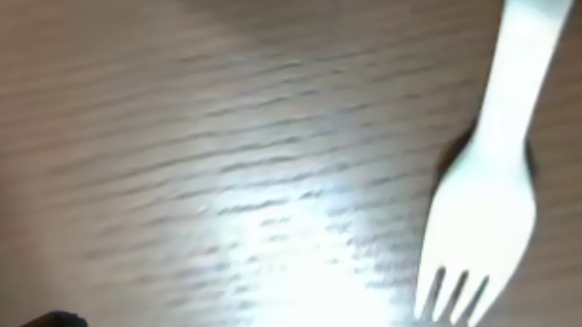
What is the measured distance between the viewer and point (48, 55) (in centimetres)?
16.4

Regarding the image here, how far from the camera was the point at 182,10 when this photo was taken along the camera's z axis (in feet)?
0.51

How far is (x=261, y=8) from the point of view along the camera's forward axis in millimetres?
151

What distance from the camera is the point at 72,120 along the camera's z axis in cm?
17.0

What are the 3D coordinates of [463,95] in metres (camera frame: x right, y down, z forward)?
(0.044, -0.017, 0.150)

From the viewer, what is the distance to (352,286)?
0.17 metres

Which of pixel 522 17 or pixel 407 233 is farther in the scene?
pixel 407 233

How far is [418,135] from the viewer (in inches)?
6.14

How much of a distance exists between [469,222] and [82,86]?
10.8cm

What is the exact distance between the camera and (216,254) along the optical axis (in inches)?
6.99

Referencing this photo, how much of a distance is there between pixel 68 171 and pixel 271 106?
0.06 m

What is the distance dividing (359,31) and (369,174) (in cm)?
3.8

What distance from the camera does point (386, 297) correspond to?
0.17 metres

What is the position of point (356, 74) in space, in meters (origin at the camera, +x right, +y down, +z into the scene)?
(0.017, -0.022, 0.153)

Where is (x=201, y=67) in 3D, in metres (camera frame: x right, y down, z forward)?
(-0.022, -0.024, 0.159)

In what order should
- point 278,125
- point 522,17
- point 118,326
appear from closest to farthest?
1. point 522,17
2. point 278,125
3. point 118,326

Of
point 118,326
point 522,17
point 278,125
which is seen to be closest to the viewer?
point 522,17

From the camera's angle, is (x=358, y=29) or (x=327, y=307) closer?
(x=358, y=29)

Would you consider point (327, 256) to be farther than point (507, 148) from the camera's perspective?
Yes

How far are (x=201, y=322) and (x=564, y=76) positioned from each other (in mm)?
123

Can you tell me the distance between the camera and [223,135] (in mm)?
164

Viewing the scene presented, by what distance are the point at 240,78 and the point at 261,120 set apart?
0.039 feet

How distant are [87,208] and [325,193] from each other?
6.6 cm
